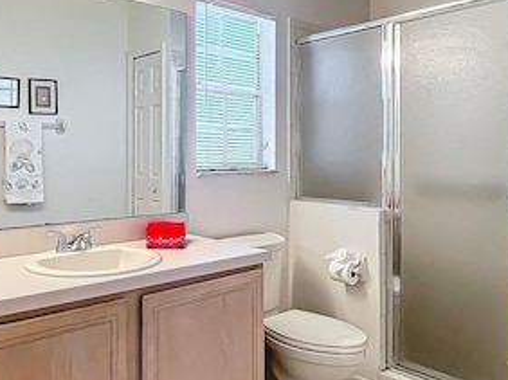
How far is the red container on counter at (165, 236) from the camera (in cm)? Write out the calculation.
Endpoints: (145, 234), (186, 234)
True size: about 17.4 cm
Size in the image = 186 - 145 = 41 px
Focal length: about 500 px
Depth = focal length * true size / size in the image = 500 * 17.4 / 41 = 212.2 cm
